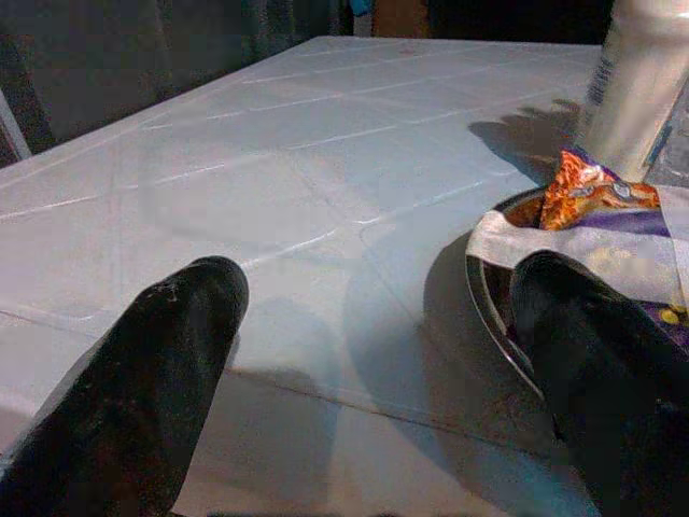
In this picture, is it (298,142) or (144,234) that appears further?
(298,142)

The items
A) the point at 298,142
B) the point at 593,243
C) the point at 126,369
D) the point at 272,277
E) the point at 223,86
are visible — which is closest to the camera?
the point at 126,369

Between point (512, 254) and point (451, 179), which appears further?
point (451, 179)

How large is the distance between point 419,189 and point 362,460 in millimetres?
179

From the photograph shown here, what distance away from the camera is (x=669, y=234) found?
0.15 metres

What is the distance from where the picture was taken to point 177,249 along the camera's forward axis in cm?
21.0

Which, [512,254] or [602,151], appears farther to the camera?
[602,151]

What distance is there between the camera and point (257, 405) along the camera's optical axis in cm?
13.6

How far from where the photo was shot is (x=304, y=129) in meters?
0.36

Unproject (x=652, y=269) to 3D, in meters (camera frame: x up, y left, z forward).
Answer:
(-0.004, -0.098, 0.140)

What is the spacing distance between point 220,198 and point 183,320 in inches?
7.60

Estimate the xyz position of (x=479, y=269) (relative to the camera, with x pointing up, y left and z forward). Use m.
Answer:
(-0.004, -0.046, 0.153)

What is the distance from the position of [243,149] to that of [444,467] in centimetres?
26.4

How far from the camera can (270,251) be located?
20.9 cm

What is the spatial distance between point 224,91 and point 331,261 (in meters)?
0.34

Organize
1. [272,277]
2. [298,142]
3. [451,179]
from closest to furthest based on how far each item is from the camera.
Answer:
1. [272,277]
2. [451,179]
3. [298,142]

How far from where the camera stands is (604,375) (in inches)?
2.65

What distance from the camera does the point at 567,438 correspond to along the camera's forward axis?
78 mm

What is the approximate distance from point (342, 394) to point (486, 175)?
196 mm

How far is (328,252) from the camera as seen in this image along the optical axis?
208mm

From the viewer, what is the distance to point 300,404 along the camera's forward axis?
0.449 feet

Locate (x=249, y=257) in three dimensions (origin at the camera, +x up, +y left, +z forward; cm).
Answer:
(0.0, 4.6, 20.4)

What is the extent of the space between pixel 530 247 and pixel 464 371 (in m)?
0.05
